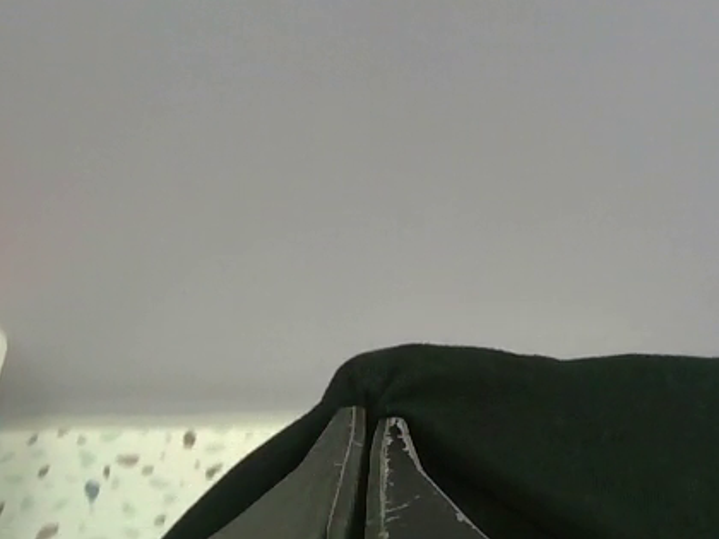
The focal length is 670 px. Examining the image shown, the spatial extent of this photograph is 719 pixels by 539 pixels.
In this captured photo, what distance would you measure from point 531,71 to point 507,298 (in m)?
0.25

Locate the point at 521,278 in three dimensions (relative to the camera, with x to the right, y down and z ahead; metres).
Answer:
(0.171, 0.009, 0.696)

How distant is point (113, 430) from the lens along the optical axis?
0.67 m

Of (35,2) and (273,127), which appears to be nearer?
(35,2)

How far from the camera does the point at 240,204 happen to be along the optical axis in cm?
59.4

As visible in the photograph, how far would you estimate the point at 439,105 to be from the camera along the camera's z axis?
569 mm

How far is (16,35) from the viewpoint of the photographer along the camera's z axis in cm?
49.0

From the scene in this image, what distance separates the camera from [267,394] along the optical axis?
2.409 feet

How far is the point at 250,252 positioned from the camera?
624mm

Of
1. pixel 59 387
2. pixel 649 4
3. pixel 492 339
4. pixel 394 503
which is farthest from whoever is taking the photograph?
pixel 492 339

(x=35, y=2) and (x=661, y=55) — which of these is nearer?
(x=35, y=2)

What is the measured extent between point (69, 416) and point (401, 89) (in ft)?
1.49

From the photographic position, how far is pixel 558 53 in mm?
559

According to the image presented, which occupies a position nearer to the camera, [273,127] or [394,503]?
[394,503]

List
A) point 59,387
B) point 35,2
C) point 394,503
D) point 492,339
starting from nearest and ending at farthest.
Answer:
1. point 394,503
2. point 35,2
3. point 59,387
4. point 492,339

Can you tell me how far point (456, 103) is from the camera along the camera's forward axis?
1.869 feet

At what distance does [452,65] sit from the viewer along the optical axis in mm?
551

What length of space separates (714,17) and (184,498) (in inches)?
25.11

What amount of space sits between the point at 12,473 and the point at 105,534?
109 mm

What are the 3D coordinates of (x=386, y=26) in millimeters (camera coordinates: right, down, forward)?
(21, -186, 525)

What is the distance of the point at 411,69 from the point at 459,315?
27.7cm

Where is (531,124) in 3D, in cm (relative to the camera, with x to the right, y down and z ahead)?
(15.3, -12.9, 59.4)

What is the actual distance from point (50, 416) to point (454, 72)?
1.662 feet
